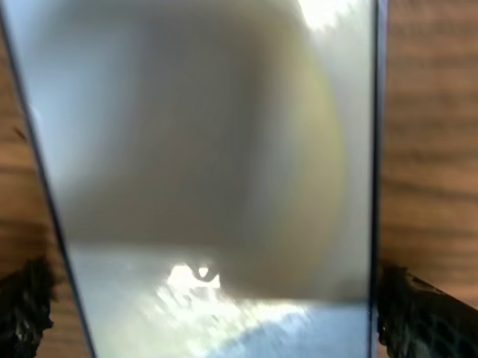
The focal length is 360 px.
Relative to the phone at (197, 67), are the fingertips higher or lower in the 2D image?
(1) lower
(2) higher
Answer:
(1) lower
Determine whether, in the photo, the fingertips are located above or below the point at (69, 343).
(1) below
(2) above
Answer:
(2) above
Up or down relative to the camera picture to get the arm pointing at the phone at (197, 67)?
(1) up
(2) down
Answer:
(1) up
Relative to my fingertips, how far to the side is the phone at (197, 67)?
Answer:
0.4 cm to the left.
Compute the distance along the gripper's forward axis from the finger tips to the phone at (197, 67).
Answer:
1.0 cm.
